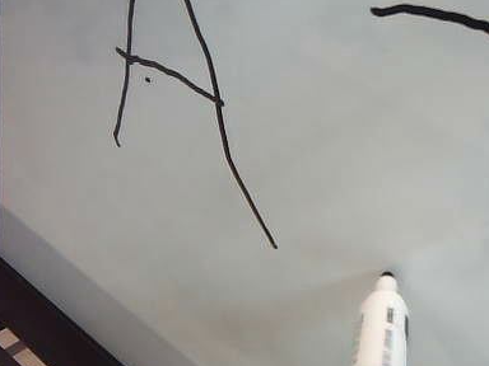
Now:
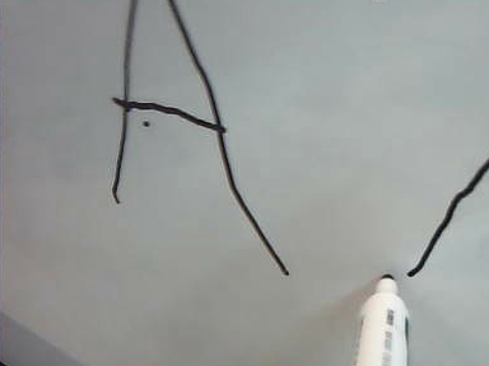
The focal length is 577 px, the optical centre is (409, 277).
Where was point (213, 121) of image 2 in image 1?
[212, 92]
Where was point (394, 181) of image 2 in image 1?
[381, 188]
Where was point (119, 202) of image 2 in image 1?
[119, 145]
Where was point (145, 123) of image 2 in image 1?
[147, 79]
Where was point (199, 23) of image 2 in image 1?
out of view
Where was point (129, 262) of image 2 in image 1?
[128, 201]
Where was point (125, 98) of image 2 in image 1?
[128, 50]
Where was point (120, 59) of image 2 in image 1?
[123, 11]
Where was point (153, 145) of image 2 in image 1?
[154, 101]
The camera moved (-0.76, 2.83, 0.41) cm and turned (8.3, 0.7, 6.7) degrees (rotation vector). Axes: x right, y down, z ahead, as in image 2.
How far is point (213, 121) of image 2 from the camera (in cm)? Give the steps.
Same point in image 1: (212, 92)
Lens distortion: small
Without the rotation = (212, 92) rotated by (-8.3, -0.7, -6.7) degrees = (196, 204)
Parallax in y = 204 − 121 = 83 px
Pixels from centre = 204 − 277 = -73 px
Depth = (focal length × move down − pixels from centre × move ahead) ÷ parallax = (577 × 2.83 − (-73) × 0.41) ÷ 83 = (1632.91 − (-29.93)) ÷ 83 = 1662.84 ÷ 83 = 20.0 cm
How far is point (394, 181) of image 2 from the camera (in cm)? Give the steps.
Same point in image 1: (381, 188)
Lens distortion: small
Without the rotation = (381, 188) rotated by (-8.3, -0.7, -6.7) degrees = (369, 276)
Parallax in y = 276 − 181 = 95 px
Pixels from centre = 276 − 277 = -1 px
Depth = (focal length × move down − pixels from centre × move ahead) ÷ parallax = (577 × 2.83 − (-1) × 0.41) ÷ 95 = (1632.91 − (-0.41)) ÷ 95 = 1633.32 ÷ 95 = 17.2 cm
